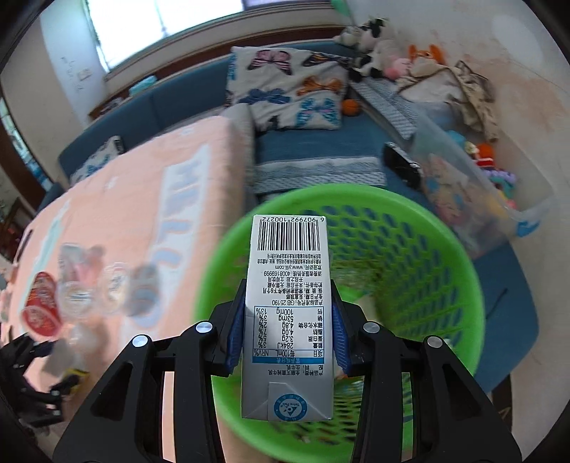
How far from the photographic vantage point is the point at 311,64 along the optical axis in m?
0.818

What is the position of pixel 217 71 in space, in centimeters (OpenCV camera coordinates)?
(-35.2, -80.7, 86.5)

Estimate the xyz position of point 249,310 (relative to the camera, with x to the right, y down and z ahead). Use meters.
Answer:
(-0.018, 0.039, 0.100)

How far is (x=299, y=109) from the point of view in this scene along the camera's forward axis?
0.857 metres

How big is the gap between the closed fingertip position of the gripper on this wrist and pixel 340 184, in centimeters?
14.2

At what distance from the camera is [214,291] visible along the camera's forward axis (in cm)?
18.6

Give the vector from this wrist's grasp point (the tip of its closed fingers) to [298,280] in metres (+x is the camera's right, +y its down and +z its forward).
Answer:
(0.004, -0.011, -0.023)

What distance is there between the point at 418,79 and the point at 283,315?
89.7 cm

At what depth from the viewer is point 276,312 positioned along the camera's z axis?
0.099 m

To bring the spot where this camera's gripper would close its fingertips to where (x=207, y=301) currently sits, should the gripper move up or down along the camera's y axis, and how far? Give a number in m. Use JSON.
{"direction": "down", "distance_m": 0.026}

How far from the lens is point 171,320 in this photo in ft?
0.612

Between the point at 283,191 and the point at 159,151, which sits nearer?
the point at 159,151

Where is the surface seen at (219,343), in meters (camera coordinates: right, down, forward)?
(-0.025, 0.042, 0.070)

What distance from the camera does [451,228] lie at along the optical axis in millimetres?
467

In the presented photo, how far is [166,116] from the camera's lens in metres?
0.988

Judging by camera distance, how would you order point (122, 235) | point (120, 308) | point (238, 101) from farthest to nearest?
point (238, 101) → point (122, 235) → point (120, 308)

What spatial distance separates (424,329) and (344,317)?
0.208 metres

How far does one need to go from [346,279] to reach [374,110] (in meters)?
0.820

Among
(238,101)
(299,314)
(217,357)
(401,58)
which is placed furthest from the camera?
(238,101)

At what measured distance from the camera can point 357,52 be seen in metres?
0.823

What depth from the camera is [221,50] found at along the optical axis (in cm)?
96.1

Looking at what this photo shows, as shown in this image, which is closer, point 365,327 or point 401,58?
point 365,327

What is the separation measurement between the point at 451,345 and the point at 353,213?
0.184 m

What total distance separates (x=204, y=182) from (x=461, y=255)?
1.094ft

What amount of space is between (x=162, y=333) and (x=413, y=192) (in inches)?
27.38

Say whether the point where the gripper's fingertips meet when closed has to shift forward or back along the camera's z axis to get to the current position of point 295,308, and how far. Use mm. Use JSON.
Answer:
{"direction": "back", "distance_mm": 30}

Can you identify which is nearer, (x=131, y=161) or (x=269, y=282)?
(x=269, y=282)
